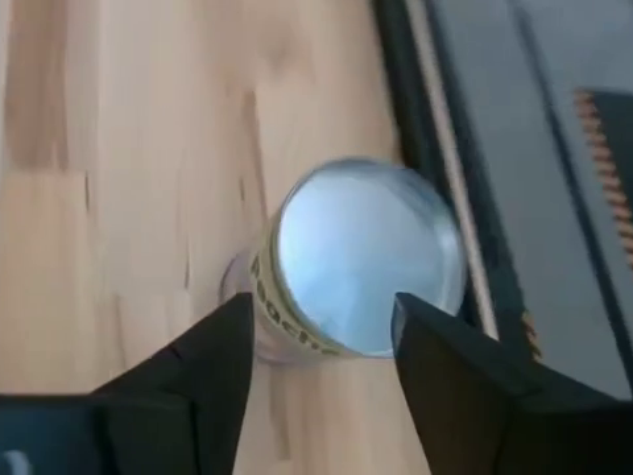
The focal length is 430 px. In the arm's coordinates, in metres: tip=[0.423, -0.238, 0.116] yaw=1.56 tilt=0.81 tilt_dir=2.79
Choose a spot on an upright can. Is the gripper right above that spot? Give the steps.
Upright can: at (364, 275)
Spot straight below the gripper: (299, 325)
Offset right in the image ≈ 0.020 m
Offset up in the image ≈ 0.016 m
Image right, in the arm's axes = (cos(yaw), sin(yaw)) = (cos(1.56), sin(1.56)) = (0.011, 1.000)
Image up, in the arm's axes = (-sin(yaw), cos(yaw)) = (-1.000, 0.011)
Move = offset right × image right + offset up × image up = 0.020 × (0.011, 1.000) + 0.016 × (-1.000, 0.011) = (-0.016, 0.020) m
New position = tip + move = (0.423, -0.238) + (-0.016, 0.020) = (0.407, -0.218) m
Distance to move = √((-0.016)² + 0.020²) = 0.026 m
Lined up (within 0.02 m)? 0.026 ≥ 0.02, so no
